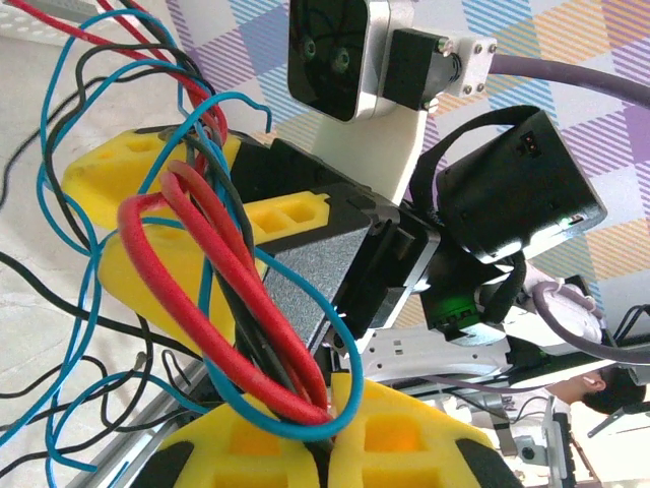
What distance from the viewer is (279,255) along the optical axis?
0.325 feet

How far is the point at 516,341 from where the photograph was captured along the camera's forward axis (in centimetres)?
43.8

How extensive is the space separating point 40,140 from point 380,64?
33.4 centimetres

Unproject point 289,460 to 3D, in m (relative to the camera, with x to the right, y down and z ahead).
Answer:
(-0.004, 0.032, 0.058)

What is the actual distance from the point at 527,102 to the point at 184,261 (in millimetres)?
690

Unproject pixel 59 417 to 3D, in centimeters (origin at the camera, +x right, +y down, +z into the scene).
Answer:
(-18.9, 12.5, 28.7)

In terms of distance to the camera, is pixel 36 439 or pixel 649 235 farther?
pixel 649 235

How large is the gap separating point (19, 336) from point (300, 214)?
0.271 m

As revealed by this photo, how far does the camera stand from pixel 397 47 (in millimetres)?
131

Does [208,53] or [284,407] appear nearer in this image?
[284,407]

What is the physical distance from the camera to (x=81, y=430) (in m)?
0.301

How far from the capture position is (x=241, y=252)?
0.212 feet

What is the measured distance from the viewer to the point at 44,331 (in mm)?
297

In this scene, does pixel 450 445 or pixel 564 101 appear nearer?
pixel 450 445

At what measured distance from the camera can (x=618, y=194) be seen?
64.4 centimetres

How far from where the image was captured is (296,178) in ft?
0.530

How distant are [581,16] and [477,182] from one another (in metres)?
0.589
